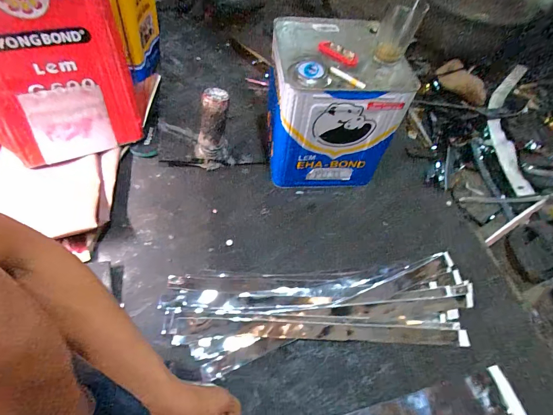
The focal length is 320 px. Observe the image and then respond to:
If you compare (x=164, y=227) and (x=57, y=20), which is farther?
(x=164, y=227)

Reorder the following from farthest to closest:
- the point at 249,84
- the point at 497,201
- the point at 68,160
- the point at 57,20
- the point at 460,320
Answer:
1. the point at 249,84
2. the point at 497,201
3. the point at 68,160
4. the point at 460,320
5. the point at 57,20

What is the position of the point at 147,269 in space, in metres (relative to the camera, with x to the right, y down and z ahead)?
(-0.238, 0.114, 0.583)

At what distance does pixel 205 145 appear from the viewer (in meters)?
0.68

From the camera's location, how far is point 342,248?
64.0cm

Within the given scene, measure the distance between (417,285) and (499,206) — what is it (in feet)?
1.14

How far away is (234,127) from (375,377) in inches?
24.22

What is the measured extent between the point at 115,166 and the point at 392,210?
622 millimetres

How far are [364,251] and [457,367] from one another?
243 millimetres

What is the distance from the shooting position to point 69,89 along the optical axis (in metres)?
0.59

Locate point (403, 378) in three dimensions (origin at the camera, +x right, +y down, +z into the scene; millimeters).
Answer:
(213, 285, 529)

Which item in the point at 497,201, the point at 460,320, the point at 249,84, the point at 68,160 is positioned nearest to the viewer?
the point at 460,320

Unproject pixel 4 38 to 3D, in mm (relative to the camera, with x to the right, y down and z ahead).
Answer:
(-418, -258, 484)

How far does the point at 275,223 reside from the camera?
0.67m

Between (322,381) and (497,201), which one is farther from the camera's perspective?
(497,201)

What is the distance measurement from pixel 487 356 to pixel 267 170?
1.814 feet

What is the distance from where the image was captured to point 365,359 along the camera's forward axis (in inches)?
21.31

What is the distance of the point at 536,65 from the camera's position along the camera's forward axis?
1018 millimetres

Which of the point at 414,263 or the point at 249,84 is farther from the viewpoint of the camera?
the point at 249,84

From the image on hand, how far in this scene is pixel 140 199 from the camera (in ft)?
2.20

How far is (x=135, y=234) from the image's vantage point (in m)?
0.62

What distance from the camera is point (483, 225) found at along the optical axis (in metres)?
0.71

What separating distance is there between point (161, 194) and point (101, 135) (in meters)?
0.17
